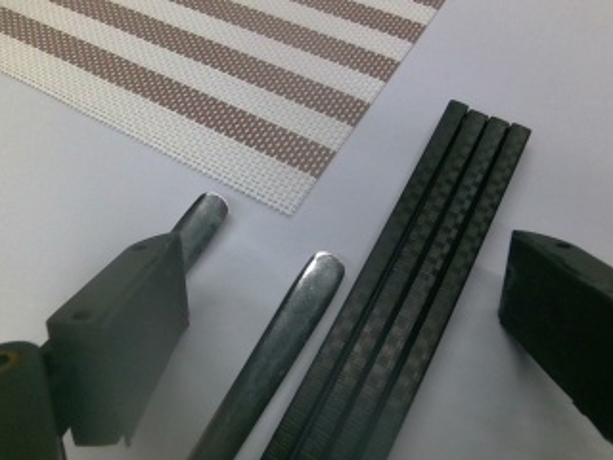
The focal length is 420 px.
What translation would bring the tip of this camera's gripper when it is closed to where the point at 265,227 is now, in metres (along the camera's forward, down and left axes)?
(0.002, -0.007, 0.020)

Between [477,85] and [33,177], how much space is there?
144 millimetres

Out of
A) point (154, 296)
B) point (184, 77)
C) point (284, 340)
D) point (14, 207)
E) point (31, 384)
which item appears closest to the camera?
point (31, 384)

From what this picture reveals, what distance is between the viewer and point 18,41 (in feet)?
0.500

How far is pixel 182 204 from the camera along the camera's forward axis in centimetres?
11.8

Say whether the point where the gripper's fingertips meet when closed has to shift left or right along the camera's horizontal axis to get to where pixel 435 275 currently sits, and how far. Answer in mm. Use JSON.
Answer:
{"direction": "right", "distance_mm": 23}

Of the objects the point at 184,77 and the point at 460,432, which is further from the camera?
the point at 184,77

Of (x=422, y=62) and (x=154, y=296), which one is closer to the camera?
(x=154, y=296)

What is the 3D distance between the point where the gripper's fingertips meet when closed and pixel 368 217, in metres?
0.013

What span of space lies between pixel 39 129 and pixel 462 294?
137 mm

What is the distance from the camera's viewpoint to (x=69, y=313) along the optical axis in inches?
2.28

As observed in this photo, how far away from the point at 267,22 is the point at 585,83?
0.370 ft

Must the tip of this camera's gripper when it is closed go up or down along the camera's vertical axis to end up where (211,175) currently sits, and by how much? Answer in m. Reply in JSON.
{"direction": "up", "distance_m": 0.022}

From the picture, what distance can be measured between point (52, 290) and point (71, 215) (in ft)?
0.073

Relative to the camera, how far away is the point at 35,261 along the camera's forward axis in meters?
0.111

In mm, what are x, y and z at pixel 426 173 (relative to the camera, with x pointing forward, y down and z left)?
(116, -16, -33)

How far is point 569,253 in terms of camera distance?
75 millimetres

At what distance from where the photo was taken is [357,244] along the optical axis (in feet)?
0.366

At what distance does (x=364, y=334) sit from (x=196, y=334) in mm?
41

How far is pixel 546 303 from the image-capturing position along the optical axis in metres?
0.074

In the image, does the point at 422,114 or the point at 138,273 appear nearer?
the point at 138,273

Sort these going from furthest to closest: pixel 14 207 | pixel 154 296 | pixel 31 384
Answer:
pixel 14 207 → pixel 154 296 → pixel 31 384

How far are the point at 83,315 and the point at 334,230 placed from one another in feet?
0.224

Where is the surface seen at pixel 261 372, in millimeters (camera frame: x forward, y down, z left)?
(95, 33, 10)

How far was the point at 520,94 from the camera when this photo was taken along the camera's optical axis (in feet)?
0.446

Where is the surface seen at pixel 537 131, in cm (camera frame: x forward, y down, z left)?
(12.9, -3.1, -7.2)

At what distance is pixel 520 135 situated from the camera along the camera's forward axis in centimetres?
12.0
